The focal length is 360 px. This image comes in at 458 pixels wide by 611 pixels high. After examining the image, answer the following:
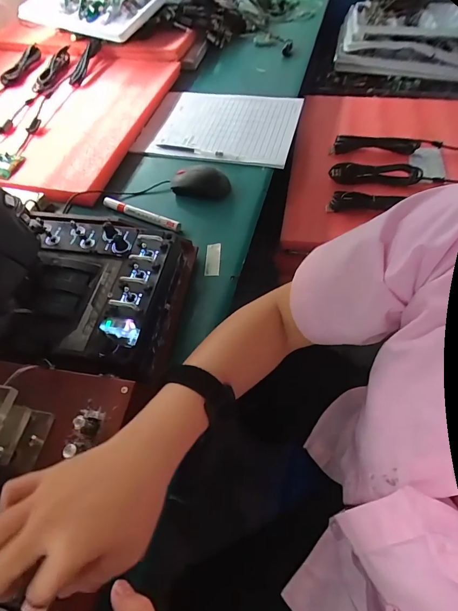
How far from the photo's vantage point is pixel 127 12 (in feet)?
2.50

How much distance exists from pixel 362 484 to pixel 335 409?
0.26 metres

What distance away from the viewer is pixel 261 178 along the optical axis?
1.981 ft

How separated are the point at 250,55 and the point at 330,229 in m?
0.49

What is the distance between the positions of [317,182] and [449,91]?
0.50 meters

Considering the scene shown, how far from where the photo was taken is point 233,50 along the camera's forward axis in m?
0.83

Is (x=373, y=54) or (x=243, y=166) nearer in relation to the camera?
(x=243, y=166)

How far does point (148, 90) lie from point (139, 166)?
202 millimetres

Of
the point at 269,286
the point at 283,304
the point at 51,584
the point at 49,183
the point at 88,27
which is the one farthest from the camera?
the point at 88,27

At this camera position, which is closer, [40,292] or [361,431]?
[361,431]

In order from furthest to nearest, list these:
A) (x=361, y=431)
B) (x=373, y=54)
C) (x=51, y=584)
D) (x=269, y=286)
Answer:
(x=373, y=54) → (x=269, y=286) → (x=361, y=431) → (x=51, y=584)

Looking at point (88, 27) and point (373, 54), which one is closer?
point (88, 27)

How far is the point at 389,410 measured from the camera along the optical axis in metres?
0.29

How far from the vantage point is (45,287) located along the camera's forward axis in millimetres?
416

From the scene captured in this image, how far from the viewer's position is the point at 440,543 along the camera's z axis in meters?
0.19

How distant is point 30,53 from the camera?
81.7 centimetres

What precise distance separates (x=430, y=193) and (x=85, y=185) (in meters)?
0.50

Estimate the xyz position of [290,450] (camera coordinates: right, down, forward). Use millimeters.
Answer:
(129, 306, 763)

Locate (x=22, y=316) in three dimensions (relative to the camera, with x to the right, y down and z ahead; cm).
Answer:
(-22.8, 1.2, 40.0)

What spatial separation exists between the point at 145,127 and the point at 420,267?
604 millimetres

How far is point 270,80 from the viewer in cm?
79.4

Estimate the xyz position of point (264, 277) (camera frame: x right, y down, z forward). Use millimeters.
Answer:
(67, -52, 671)

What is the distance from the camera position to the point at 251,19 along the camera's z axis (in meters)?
0.90
